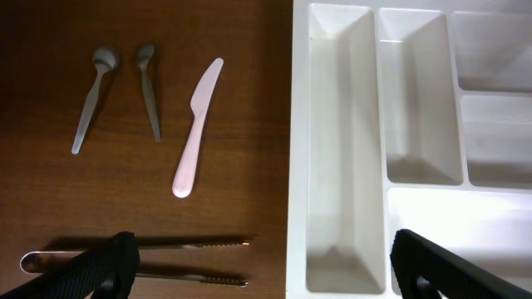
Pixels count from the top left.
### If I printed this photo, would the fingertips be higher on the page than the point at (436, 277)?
Yes

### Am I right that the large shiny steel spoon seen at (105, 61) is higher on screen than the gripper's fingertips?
Yes

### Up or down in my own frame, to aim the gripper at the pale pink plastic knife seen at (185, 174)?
Down

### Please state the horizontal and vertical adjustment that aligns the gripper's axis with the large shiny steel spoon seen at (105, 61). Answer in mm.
193 mm to the left and 27 mm up

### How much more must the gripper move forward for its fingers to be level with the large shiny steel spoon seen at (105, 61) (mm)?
266 mm

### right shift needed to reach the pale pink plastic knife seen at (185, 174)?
No

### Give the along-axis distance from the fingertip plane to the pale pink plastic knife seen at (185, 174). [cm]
18.7 cm

